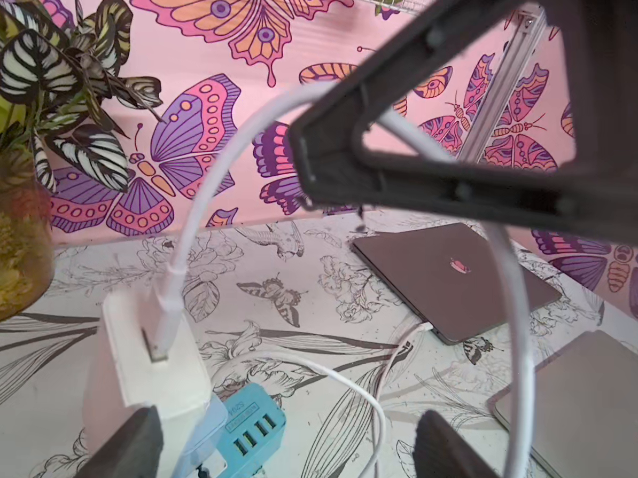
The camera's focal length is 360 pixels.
Give the pixel coordinates of the blue power strip. x=237, y=444
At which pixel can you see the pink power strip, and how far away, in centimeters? I can't spot any pink power strip.
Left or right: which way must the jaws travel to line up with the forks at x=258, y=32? I can't see the forks here.
